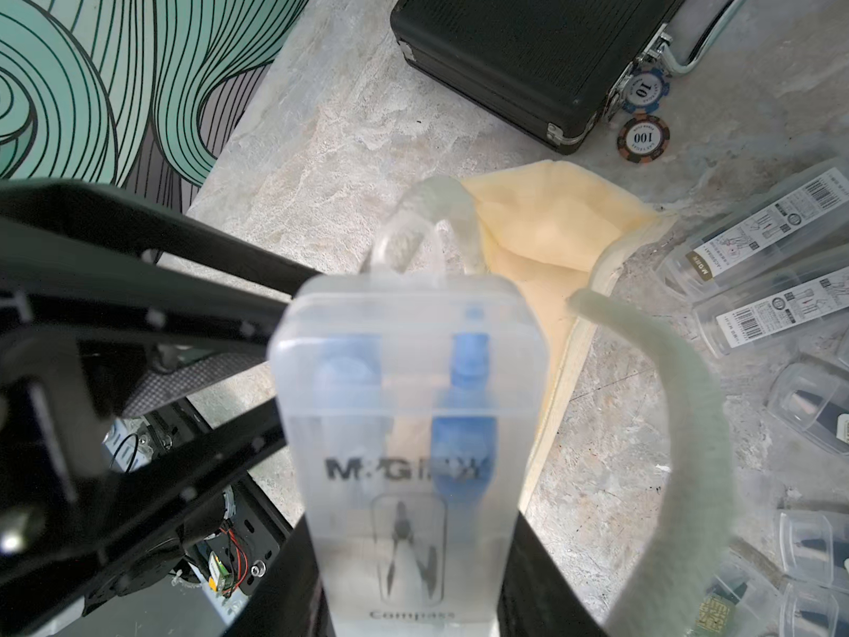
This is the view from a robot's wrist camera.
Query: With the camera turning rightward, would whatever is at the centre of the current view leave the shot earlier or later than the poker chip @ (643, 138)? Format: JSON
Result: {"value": "earlier"}
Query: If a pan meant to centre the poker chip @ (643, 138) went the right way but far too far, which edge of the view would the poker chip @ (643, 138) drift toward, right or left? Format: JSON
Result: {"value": "left"}
